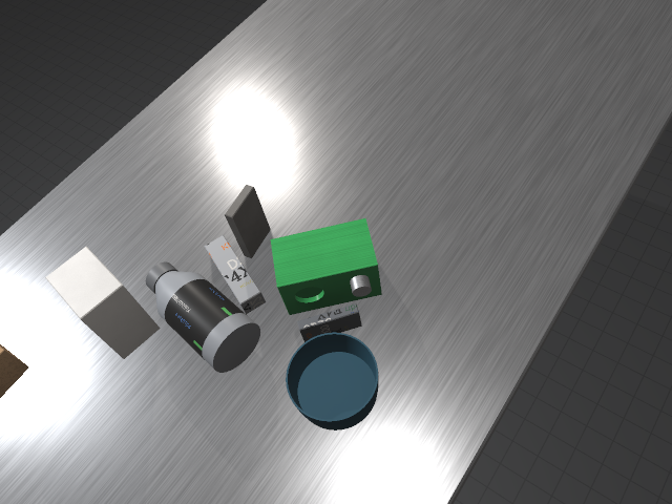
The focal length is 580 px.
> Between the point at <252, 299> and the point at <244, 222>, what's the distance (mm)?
Around 73 millimetres
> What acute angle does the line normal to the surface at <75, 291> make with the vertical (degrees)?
Around 0 deg
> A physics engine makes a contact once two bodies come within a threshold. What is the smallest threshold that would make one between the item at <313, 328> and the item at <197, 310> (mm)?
Around 34 millimetres
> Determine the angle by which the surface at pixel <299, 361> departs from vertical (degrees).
Around 5 deg
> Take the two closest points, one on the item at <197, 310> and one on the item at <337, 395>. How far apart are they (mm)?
Around 45 millimetres
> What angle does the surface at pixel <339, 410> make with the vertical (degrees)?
Around 90 deg
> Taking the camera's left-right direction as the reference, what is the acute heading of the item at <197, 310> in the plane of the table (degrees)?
Around 44 deg
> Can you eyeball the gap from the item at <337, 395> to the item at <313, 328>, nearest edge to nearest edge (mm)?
Around 12 millimetres
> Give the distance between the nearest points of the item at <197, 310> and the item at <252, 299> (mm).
Around 5 millimetres
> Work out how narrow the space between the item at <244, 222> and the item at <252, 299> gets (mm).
Around 7 millimetres
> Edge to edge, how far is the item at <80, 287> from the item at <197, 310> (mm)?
Around 8 millimetres
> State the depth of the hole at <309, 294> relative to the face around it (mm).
Around 5 millimetres
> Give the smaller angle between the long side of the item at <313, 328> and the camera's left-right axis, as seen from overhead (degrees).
Around 15 deg
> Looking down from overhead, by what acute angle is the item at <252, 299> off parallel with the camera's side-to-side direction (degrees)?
Around 58 deg
